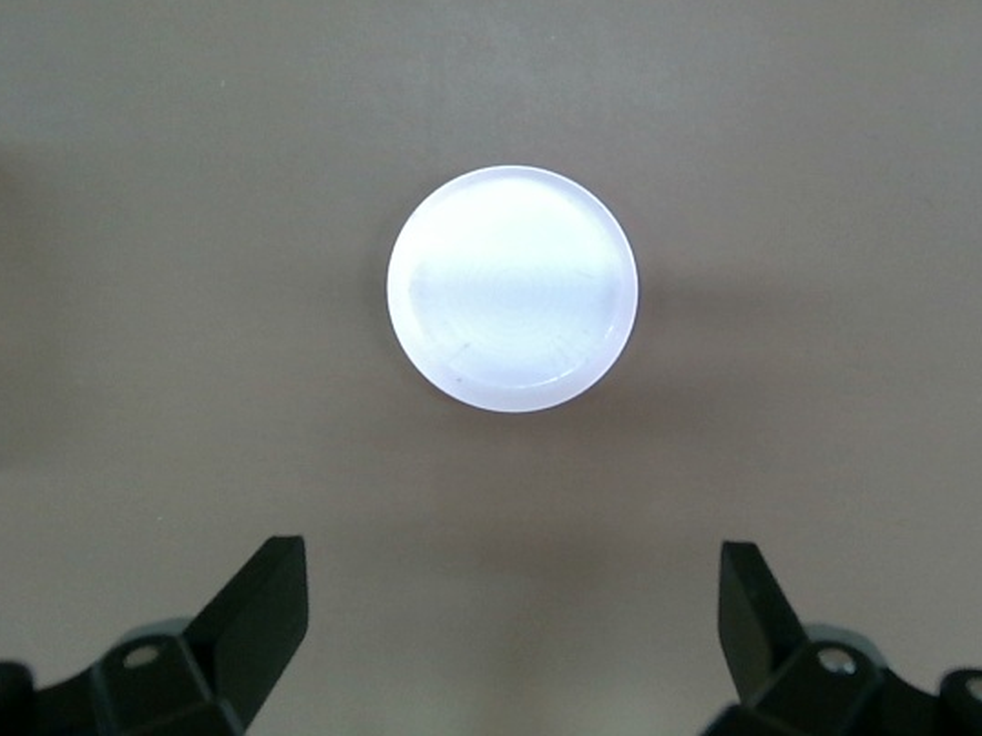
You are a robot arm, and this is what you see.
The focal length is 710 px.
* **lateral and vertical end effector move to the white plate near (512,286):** left by 2.5 cm, up by 2.8 cm
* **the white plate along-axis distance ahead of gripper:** 37.2 cm
